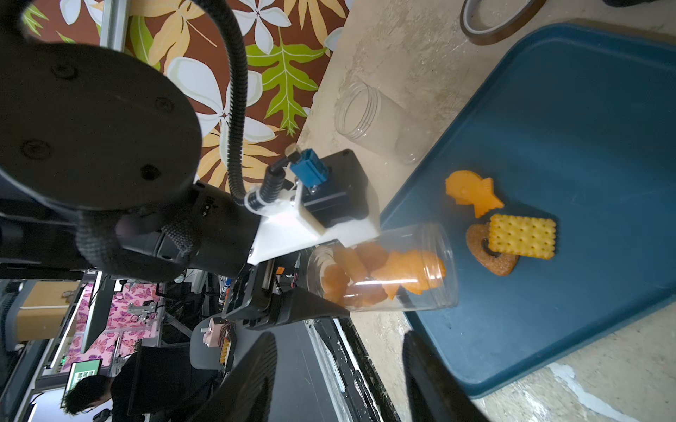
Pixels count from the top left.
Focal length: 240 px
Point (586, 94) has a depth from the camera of 8.1 inches.
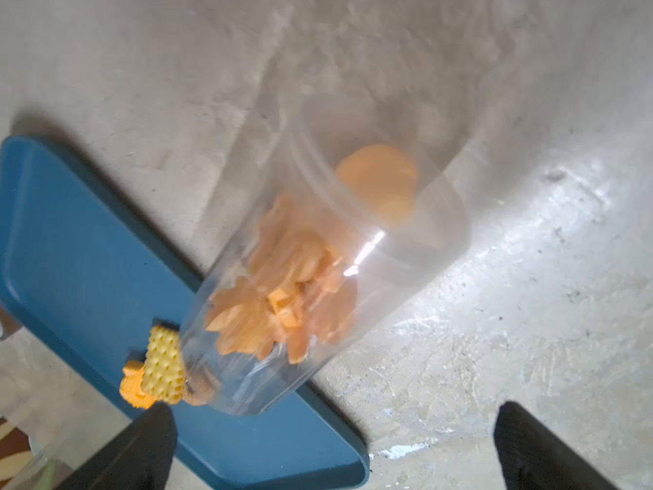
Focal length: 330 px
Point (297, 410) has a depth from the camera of 9.5 inches.
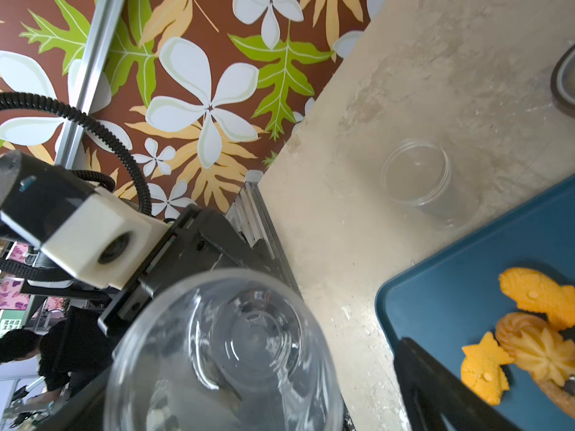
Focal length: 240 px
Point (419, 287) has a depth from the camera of 12.5 inches.
